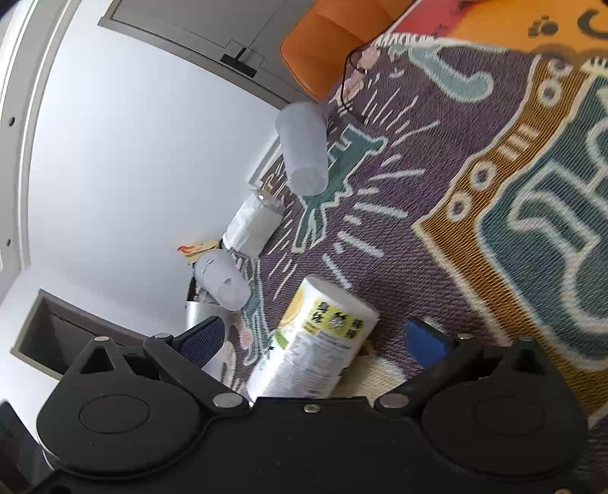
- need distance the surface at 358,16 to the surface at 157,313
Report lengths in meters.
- It comes to 2.72 meters.
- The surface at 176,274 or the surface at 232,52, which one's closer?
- The surface at 232,52 sits closer.
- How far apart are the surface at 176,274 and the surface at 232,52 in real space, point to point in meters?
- Straight line: 1.72 meters.
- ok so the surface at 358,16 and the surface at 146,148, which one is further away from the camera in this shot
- That would be the surface at 146,148.
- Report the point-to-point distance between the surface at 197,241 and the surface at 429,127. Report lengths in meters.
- ~2.04 meters
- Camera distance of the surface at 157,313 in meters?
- The surface at 157,313 sits about 2.39 meters away.
